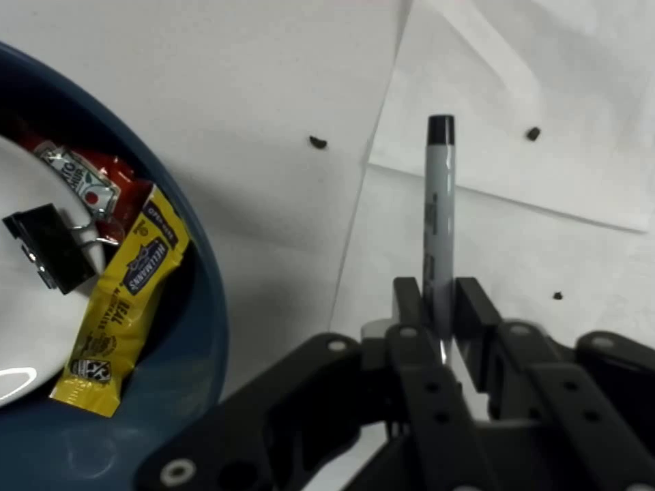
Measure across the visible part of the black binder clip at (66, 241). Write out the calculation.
Physical span ≈ 3.3 cm
Edge pixels: (41, 205), (91, 277)
Apparent span = sqrt((91 - 41)^2 + (277 - 205)^2) = 88 px
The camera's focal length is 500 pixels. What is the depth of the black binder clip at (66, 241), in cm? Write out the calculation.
Distance = focal length * physical span / apparent span = 500 * 3.3 / 88 = 18.8 cm
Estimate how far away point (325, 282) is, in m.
0.229
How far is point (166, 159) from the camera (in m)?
0.208
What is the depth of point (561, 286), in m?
0.232
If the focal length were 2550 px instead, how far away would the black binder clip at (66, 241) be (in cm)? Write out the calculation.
Distance = focal length * physical span / apparent span = 2550 * 3.3 / 88 = 95.6 cm
